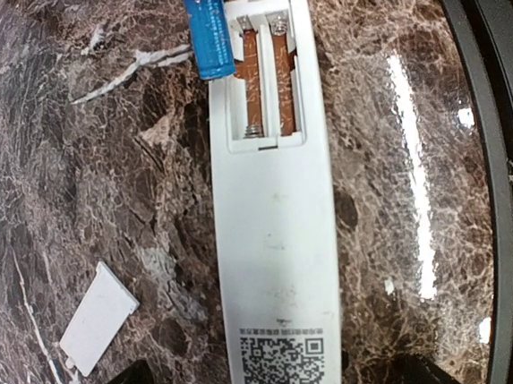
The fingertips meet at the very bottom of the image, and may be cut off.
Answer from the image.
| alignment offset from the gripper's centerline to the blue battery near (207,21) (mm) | 19 to the left, 105 up |
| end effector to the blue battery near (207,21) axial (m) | 0.016 |
